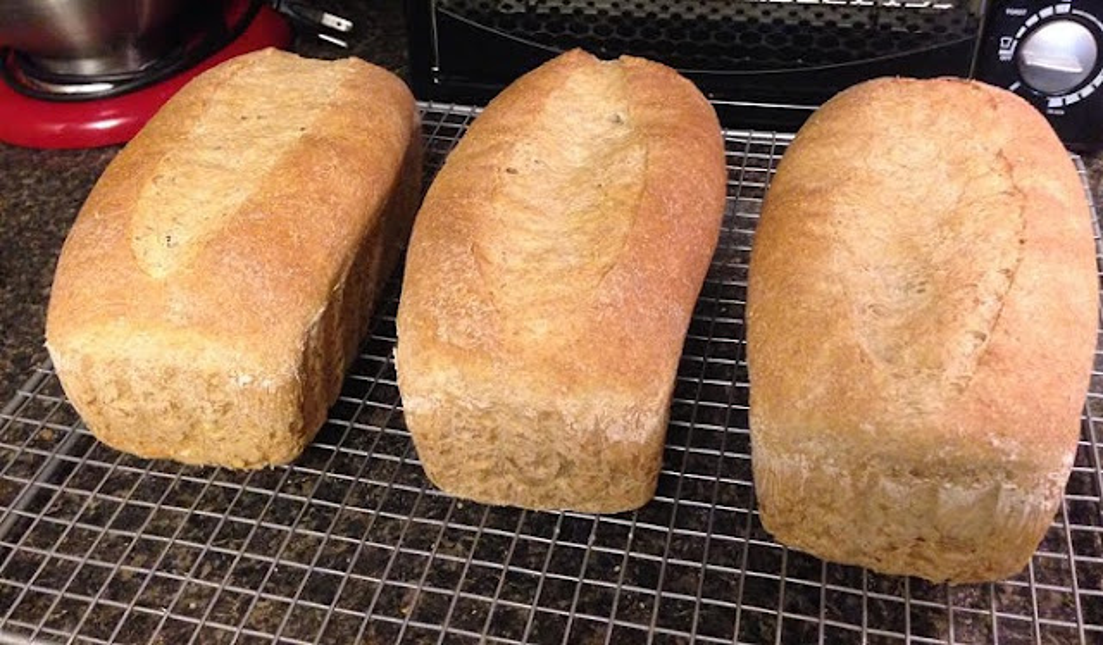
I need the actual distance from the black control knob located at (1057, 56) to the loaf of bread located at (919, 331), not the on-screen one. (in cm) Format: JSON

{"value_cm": 22.9}

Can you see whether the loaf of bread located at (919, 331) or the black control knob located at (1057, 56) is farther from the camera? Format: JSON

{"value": "black control knob"}

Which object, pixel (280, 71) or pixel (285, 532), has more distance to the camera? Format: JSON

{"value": "pixel (280, 71)"}

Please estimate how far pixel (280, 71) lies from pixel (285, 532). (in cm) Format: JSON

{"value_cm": 25.5}

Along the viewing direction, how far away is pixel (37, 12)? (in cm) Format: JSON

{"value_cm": 85.5}

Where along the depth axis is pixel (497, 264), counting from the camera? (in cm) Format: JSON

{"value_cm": 71.1}

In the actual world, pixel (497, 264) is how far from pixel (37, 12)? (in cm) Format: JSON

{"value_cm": 30.7}

